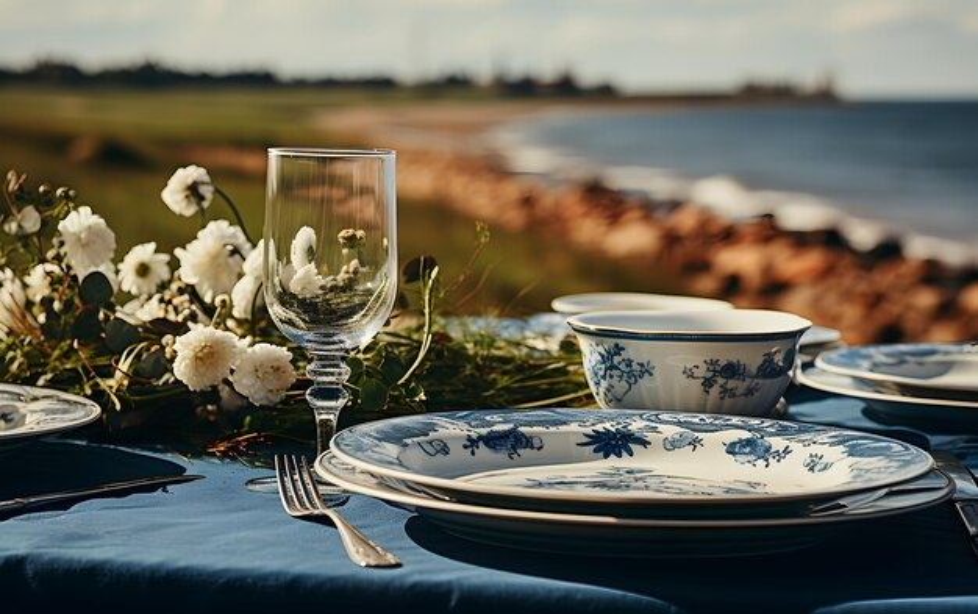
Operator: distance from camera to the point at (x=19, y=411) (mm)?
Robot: 1225 mm
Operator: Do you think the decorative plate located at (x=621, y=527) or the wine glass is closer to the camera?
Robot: The decorative plate
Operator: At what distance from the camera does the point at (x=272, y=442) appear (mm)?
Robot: 1236 mm
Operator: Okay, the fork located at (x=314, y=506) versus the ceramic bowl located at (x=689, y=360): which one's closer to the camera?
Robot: The fork
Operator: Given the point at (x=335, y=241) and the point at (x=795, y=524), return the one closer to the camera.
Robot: The point at (x=795, y=524)
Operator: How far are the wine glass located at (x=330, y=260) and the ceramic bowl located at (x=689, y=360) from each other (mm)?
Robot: 242 mm
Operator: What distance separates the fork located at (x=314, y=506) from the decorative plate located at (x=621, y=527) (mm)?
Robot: 181 mm
